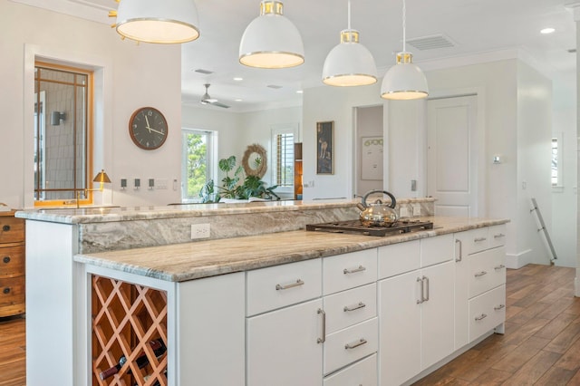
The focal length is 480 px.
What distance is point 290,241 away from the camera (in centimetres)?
238

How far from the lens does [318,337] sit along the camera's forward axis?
207 cm

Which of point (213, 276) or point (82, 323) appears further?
point (82, 323)

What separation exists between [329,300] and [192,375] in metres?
0.76

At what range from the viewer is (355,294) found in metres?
2.28

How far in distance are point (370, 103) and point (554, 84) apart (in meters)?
3.56

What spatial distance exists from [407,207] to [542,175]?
437 cm

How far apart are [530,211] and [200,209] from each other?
573 centimetres

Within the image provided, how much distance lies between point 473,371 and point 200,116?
28.6ft

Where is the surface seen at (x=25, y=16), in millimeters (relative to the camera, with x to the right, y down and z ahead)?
(-2273, -1517, 4102)

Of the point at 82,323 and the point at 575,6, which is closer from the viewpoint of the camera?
the point at 82,323

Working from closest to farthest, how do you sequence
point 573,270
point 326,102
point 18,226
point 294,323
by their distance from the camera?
point 294,323
point 18,226
point 573,270
point 326,102

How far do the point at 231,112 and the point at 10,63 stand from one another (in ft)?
24.0

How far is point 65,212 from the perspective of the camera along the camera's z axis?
217 cm

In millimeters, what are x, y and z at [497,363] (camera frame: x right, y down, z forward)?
(1329, 1096, 3059)

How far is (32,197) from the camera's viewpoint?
4.13 metres

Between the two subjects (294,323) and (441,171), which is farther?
(441,171)

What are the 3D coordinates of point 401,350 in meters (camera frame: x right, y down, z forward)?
(0.61, 0.86, 2.59)

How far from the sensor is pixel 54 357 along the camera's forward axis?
2.11 metres

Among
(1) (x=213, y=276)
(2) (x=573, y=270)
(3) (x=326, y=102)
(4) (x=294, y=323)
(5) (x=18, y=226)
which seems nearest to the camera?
(1) (x=213, y=276)

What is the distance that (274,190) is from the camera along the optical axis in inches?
422

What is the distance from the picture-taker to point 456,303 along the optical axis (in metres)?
3.09

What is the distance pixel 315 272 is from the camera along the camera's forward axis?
2.06 m
